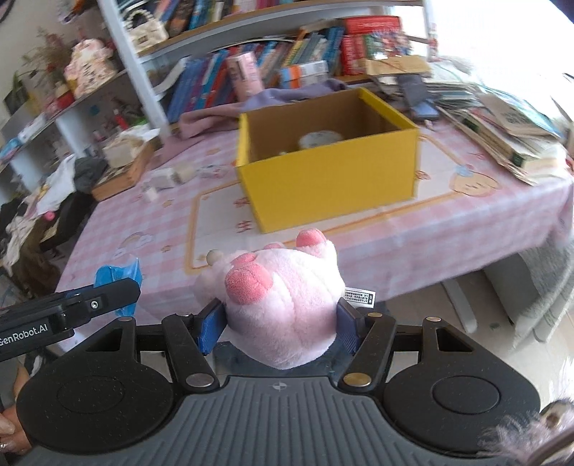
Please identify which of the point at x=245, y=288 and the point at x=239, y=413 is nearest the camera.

the point at x=239, y=413

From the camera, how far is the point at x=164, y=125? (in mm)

~768 millimetres

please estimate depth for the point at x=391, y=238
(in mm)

~347 millimetres

